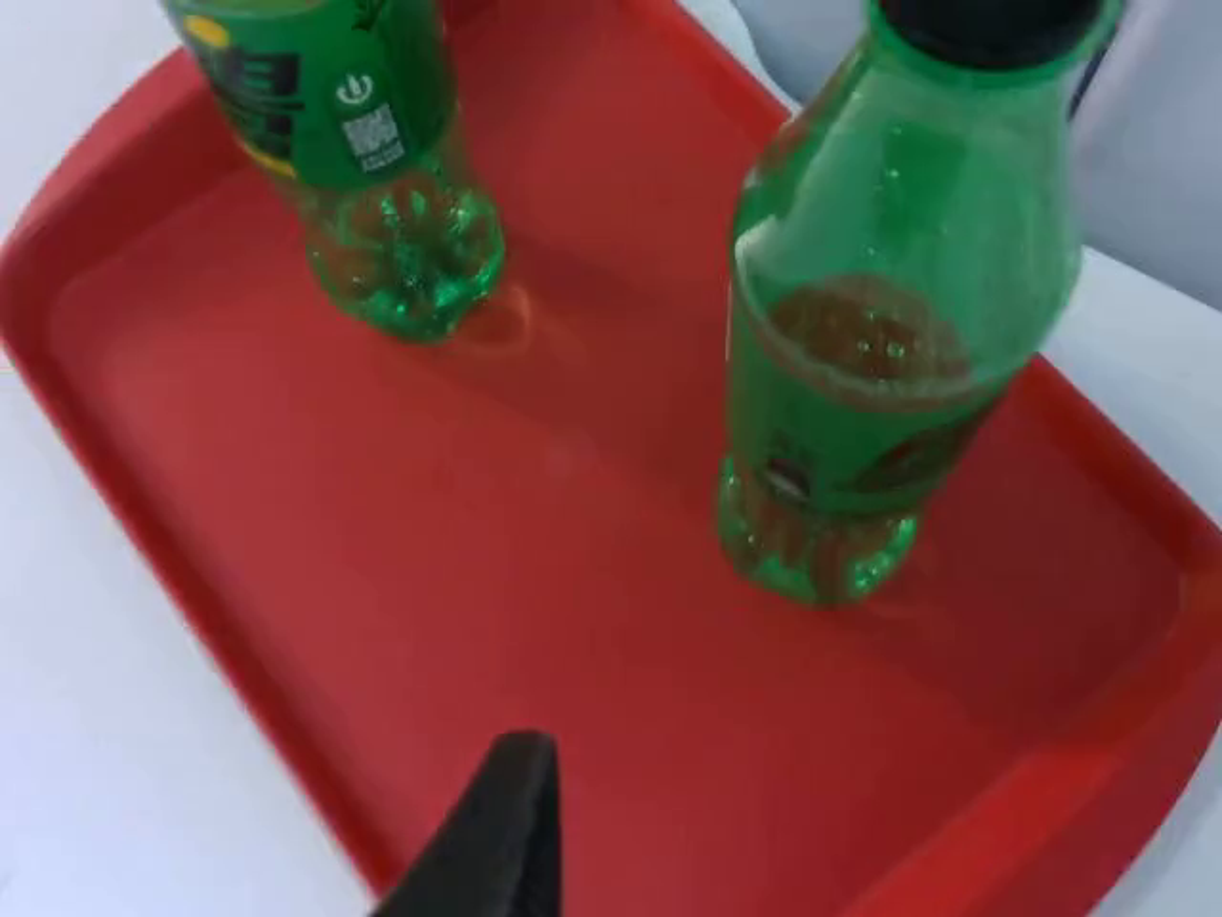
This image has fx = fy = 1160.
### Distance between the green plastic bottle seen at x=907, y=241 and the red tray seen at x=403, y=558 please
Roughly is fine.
22 cm

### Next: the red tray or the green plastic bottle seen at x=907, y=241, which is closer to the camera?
The green plastic bottle

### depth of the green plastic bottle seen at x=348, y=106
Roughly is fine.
27 cm

